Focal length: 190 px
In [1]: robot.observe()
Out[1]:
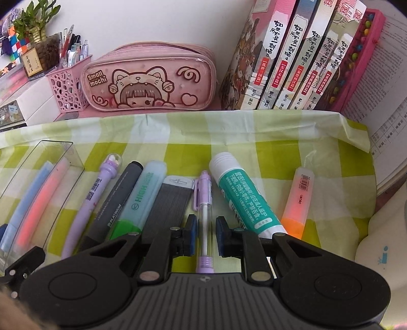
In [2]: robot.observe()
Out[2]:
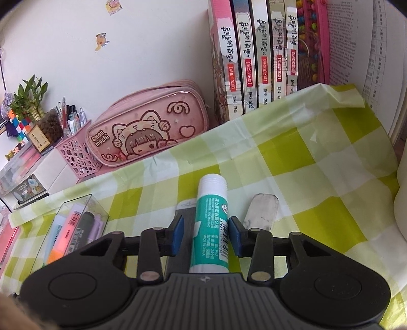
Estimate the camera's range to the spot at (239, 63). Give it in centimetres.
The depth is 17.2 cm.
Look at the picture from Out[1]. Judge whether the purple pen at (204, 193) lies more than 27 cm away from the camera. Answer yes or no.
no
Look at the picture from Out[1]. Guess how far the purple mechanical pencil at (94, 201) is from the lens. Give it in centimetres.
Approximately 16.6 cm.
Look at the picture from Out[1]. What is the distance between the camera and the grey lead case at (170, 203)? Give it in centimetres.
It's 17.8 cm away.
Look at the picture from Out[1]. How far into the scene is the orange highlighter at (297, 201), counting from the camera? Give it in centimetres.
Close to 17.1 cm.
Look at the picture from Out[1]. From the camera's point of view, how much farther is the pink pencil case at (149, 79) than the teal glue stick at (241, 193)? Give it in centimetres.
Around 9.1 cm, I think.
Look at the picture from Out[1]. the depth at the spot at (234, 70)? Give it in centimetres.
Around 25.6 cm.
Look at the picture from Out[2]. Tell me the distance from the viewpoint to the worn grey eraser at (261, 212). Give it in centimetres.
The camera is 16.0 cm from the worn grey eraser at (261, 212).
